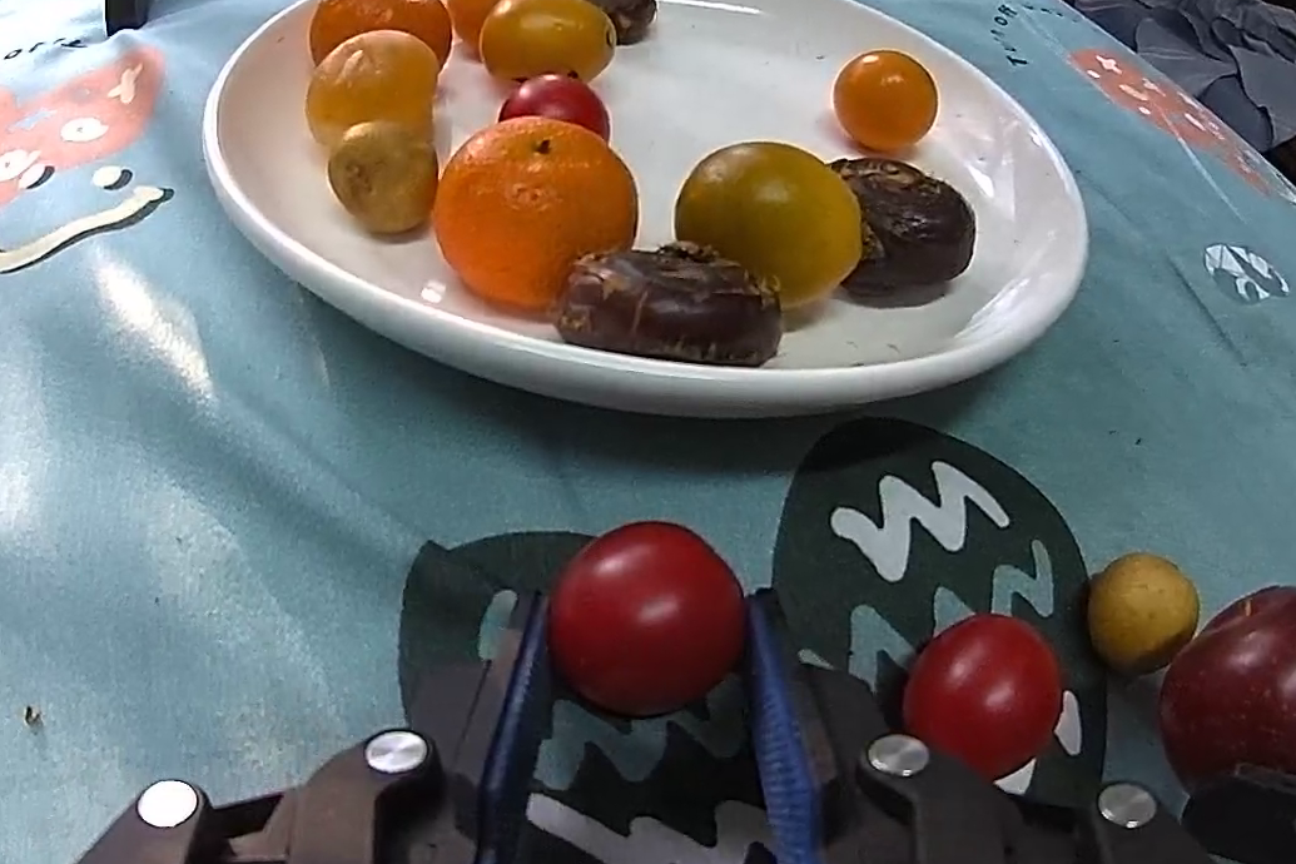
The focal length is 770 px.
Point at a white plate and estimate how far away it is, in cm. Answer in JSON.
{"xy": [996, 120], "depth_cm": 23.5}
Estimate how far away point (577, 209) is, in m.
0.153
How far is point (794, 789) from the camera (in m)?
0.080
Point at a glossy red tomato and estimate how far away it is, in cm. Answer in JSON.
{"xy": [645, 636], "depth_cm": 10.8}
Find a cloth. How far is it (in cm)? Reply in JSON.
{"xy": [19, 496], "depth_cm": 12.1}
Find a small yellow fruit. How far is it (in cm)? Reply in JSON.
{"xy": [1142, 611], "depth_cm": 12.6}
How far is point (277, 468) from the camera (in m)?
0.137
